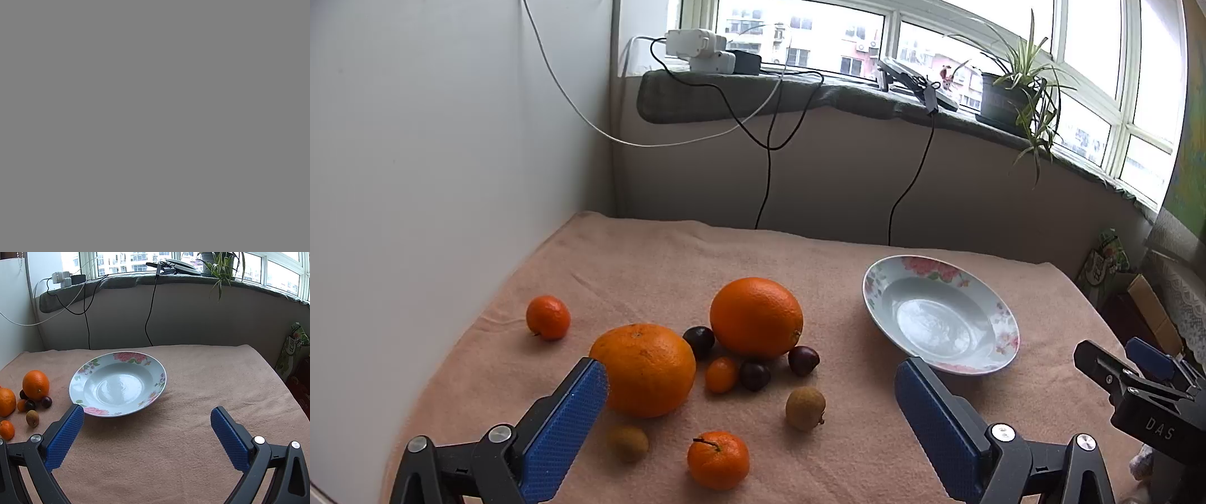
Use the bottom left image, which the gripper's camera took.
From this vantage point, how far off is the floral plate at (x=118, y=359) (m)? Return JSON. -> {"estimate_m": 0.330}
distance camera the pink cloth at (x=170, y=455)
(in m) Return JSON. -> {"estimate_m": 0.184}
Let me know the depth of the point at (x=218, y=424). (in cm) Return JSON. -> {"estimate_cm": 9.6}
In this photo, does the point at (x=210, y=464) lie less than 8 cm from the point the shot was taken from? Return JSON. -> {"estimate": false}
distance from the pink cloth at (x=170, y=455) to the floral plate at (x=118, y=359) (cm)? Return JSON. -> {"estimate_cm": 22.8}
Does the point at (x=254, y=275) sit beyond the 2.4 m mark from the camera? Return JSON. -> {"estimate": false}
